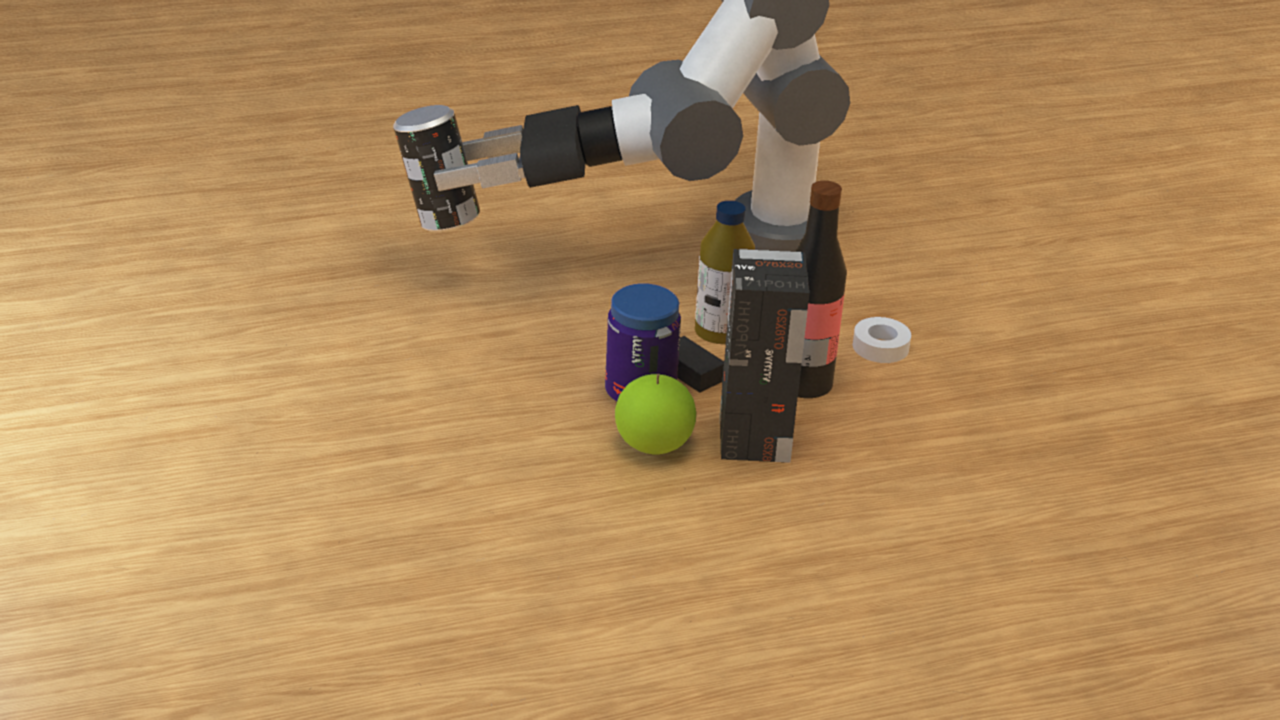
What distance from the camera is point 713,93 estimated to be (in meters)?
1.924

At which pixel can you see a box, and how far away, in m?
(698, 366), 1.922 m

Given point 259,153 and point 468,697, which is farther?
point 259,153

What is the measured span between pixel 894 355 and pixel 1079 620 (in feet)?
1.373

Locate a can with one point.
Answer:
(428, 155)

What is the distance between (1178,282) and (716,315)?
0.567 m

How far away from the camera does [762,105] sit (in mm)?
2067

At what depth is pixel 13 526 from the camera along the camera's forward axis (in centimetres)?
170.1

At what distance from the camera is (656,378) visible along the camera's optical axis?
1815mm

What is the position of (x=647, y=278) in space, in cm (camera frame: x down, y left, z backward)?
(-9.2, -0.8, -210.7)

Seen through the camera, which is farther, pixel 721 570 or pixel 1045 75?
pixel 1045 75

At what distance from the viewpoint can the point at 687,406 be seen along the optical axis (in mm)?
1804

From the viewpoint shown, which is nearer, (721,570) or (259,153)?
(721,570)

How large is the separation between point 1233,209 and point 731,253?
73.6 cm

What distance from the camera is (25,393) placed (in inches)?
73.69

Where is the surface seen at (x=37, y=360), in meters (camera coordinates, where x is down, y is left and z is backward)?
(0.001, 0.620, -1.920)

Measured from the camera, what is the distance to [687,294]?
2.082 metres

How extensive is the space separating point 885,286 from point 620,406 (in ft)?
1.463

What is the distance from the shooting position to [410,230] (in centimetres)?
217.1
